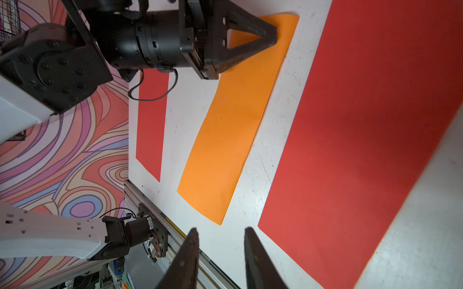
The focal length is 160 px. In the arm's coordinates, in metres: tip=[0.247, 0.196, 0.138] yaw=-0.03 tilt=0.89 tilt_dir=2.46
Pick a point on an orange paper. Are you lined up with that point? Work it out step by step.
Orange paper: at (233, 119)
Where the gripper would land if it went straight down: (303, 194)
Offset right in the picture ≈ -0.105 m
Offset up in the picture ≈ 0.092 m
Picture right, in the arm's axes = (cos(yaw), sin(yaw)) = (cos(-0.03), sin(-0.03)) = (1.000, -0.030)
Picture up, in the arm's axes = (-sin(yaw), cos(yaw)) = (0.030, 1.000)
Move = offset right × picture right + offset up × picture up = -0.105 × (1.000, -0.030) + 0.092 × (0.030, 1.000) = (-0.102, 0.095) m
New position = tip + move = (0.247, 0.196) + (-0.102, 0.095) = (0.145, 0.291) m
Distance to move = √((-0.102)² + 0.095²) = 0.139 m
Lined up (within 0.02 m)? 0.139 ≥ 0.02, so no
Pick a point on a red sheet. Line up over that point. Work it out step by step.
Red sheet: at (363, 125)
Where the gripper would land if it went straight down: (303, 194)
Offset right in the picture ≈ 0.054 m
Offset up in the picture ≈ 0.069 m
Picture right, in the arm's axes = (cos(yaw), sin(yaw)) = (cos(-0.03), sin(-0.03)) = (1.000, -0.030)
Picture up, in the arm's axes = (-sin(yaw), cos(yaw)) = (0.030, 1.000)
Move = offset right × picture right + offset up × picture up = 0.054 × (1.000, -0.030) + 0.069 × (0.030, 1.000) = (0.056, 0.067) m
New position = tip + move = (0.247, 0.196) + (0.056, 0.067) = (0.303, 0.263) m
Distance to move = √(0.056² + 0.067²) = 0.087 m
Already lined up (within 0.02 m)? 0.087 ≥ 0.02, so no
